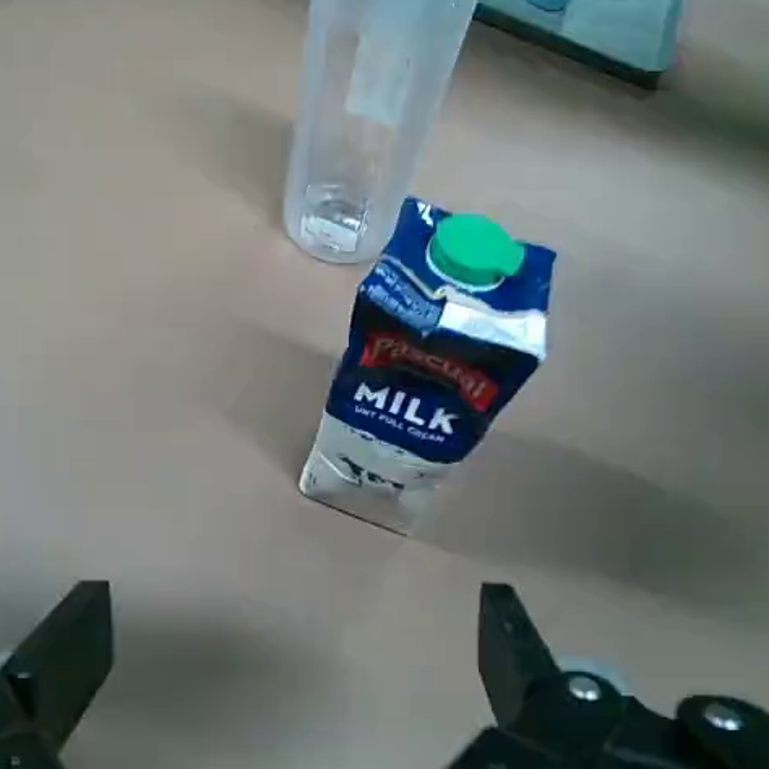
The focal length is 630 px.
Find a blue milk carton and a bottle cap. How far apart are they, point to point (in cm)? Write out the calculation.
Blue milk carton: pixel (446, 339), depth ≈ 22.3 cm
Bottle cap: pixel (476, 253), depth ≈ 23.9 cm
Gap across the image ≈ 3.7 cm
Depth gap = 23.9 - 22.3 = 1.6 cm
Straight-line distance = sqrt(gap across the image^2 + depth gap^2) = sqrt(3.7^2 + 1.6^2) = 4.0 cm
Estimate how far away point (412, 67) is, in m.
0.341
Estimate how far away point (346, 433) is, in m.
0.296
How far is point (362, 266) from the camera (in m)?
0.483
